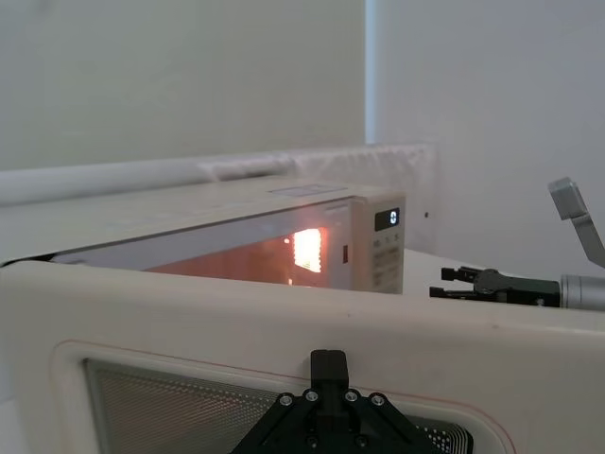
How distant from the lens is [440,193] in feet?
3.49

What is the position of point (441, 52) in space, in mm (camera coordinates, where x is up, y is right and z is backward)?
(457, 356, -974)

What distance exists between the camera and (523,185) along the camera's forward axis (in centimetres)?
92.5

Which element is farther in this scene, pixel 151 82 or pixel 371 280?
pixel 151 82

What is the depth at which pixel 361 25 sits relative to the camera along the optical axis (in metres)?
1.01

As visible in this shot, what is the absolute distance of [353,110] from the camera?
3.425 ft

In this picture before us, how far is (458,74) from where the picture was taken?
0.96 metres

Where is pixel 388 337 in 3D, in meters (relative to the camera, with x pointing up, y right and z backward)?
(-0.049, 0.037, -0.167)

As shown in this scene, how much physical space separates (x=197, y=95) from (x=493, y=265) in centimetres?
85.4

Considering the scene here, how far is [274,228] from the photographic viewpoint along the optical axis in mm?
376

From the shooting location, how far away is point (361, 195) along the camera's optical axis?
18.00 inches

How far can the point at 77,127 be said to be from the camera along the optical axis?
585 millimetres

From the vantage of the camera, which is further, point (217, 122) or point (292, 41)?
point (292, 41)

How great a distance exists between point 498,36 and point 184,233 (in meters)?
0.93

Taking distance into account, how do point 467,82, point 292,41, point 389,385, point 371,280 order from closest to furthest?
point 389,385
point 371,280
point 292,41
point 467,82

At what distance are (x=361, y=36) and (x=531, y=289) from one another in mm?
837

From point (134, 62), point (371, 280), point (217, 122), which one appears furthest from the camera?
point (217, 122)

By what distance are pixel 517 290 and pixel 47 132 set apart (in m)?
0.69

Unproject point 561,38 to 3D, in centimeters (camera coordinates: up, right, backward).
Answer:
(41.6, 56.4, -81.8)

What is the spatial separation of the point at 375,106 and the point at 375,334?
3.425 ft

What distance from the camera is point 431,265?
94.7 centimetres

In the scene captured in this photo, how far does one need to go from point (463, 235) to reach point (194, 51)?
815mm

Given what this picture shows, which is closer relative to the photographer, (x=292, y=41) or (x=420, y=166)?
(x=292, y=41)
